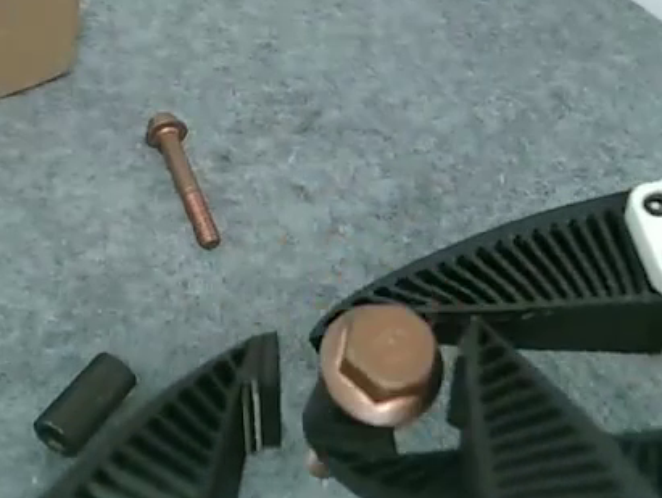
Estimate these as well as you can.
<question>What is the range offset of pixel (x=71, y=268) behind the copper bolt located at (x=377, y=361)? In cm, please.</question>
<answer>~16.9 centimeters</answer>
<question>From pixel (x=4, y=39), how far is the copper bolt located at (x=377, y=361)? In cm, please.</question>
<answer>~27.1 centimeters</answer>
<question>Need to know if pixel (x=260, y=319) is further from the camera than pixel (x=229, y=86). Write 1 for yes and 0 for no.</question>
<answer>0</answer>
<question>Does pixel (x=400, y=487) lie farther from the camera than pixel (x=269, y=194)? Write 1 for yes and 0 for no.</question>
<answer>0</answer>
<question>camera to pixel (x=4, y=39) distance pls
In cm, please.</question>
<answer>~31.9 centimeters</answer>
